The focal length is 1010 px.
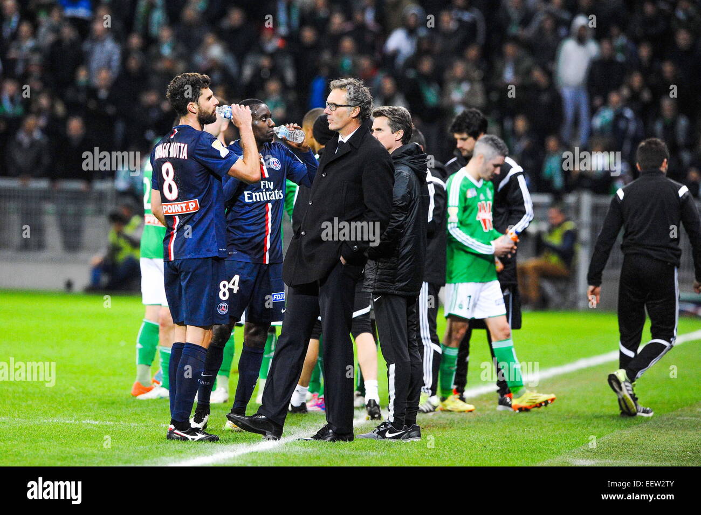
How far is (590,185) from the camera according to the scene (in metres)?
18.1

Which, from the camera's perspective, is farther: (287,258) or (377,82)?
(377,82)

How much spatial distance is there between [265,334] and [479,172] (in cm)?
238

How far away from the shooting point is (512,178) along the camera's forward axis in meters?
8.89

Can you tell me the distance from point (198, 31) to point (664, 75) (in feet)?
31.1

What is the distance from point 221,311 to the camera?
6797mm

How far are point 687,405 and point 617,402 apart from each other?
60cm

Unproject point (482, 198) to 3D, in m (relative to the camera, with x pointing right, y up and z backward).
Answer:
(1.12, 0.50, -8.52)

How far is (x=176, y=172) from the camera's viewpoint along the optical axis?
654 cm

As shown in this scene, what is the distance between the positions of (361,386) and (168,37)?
1393 cm

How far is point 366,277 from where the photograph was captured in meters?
7.12

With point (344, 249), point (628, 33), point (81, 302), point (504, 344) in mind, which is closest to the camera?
point (344, 249)

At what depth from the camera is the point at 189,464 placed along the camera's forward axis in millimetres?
5766

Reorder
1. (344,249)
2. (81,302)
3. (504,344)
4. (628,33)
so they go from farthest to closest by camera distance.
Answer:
(628,33)
(81,302)
(504,344)
(344,249)

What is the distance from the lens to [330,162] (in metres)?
6.62

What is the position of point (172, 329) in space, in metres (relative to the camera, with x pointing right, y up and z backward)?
(-1.54, -0.63, -8.72)

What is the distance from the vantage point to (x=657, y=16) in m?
19.8

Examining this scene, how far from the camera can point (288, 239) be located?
1266cm

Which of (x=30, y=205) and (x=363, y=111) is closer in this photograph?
(x=363, y=111)

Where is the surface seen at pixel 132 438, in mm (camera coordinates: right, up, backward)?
(-1432, -1192, -6621)

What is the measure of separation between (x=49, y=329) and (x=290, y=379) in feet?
24.1

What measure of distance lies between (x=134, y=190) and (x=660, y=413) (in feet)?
40.4

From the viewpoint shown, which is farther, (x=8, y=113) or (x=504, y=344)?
(x=8, y=113)
